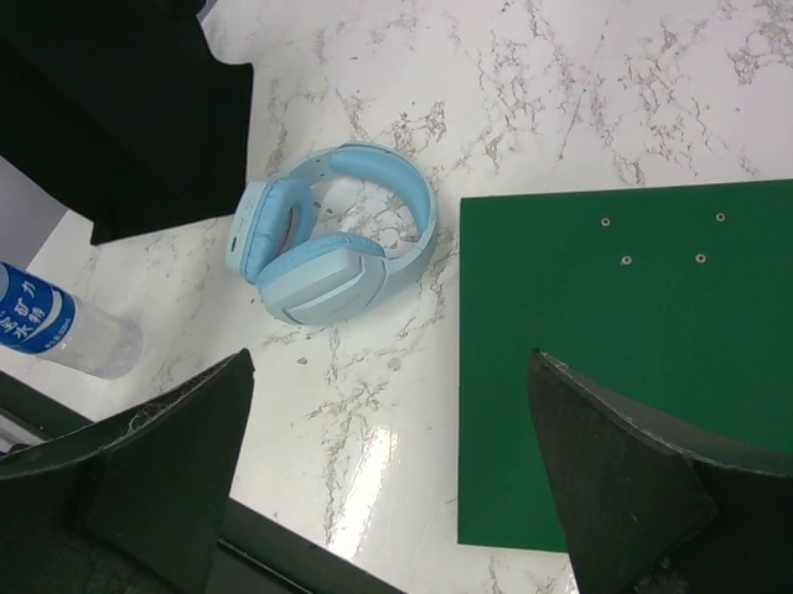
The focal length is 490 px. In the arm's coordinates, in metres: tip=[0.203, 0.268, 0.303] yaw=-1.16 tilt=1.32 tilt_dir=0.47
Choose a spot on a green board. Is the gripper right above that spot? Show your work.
Green board: at (682, 333)
Where the gripper would land: (473, 464)
Gap right in the picture ≈ 0.166 m
Gap up in the picture ≈ 0.086 m
Picture right, in the arm's axes = (cos(yaw), sin(yaw)) = (cos(-1.16), sin(-1.16)) = (0.399, -0.917)
Picture up, in the arm's axes = (-sin(yaw), cos(yaw)) = (0.917, 0.399)
Move = gap right × picture right + gap up × picture up = 0.166 × (0.399, -0.917) + 0.086 × (0.917, 0.399) = (0.145, -0.118) m
Target = tip + move = (0.203, 0.268) + (0.145, -0.118) = (0.348, 0.150) m
Length of the move = √(0.145² + (-0.118)²) = 0.187 m
Lined up (within 0.02 m)? 0.187 ≥ 0.02, so no
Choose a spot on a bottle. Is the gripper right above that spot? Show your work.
Bottle: at (51, 324)
Where the gripper would land: (473, 464)
Gap right in the picture ≈ -0.349 m
Gap up in the picture ≈ 0.118 m
Picture right, in the arm's axes = (cos(yaw), sin(yaw)) = (cos(-1.16), sin(-1.16)) = (0.399, -0.917)
Picture up, in the arm's axes = (-sin(yaw), cos(yaw)) = (0.917, 0.399)
Move = gap right × picture right + gap up × picture up = -0.349 × (0.399, -0.917) + 0.118 × (0.917, 0.399) = (-0.031, 0.367) m
Target = tip + move = (0.203, 0.268) + (-0.031, 0.367) = (0.172, 0.635) m
Length of the move = √((-0.031)² + 0.367²) = 0.368 m
Lined up (within 0.02 m)? 0.368 ≥ 0.02, so no
